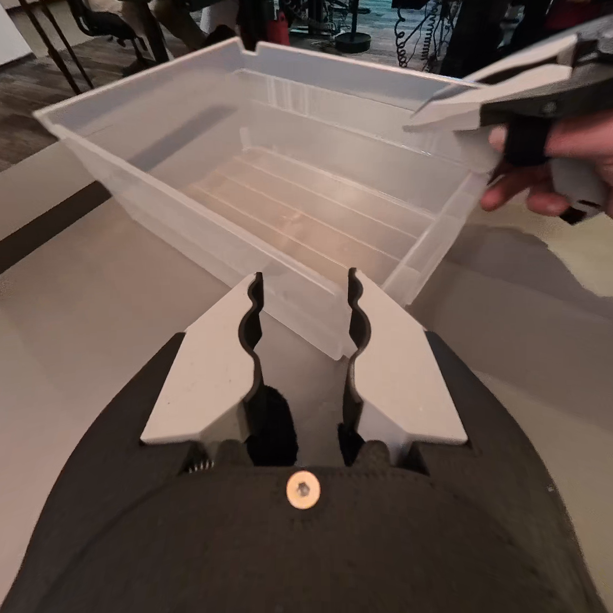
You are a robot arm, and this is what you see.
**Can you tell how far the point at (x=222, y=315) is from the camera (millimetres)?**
Somewhere near 99mm.

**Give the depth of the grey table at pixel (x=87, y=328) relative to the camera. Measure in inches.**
I'd estimate 8.6in.

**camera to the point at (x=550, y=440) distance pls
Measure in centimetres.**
It's 16.2cm away.

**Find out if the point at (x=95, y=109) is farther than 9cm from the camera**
yes

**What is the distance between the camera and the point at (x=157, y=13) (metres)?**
About 1.740m from the camera.

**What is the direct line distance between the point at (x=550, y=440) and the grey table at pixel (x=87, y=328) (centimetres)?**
I get 33.0cm.

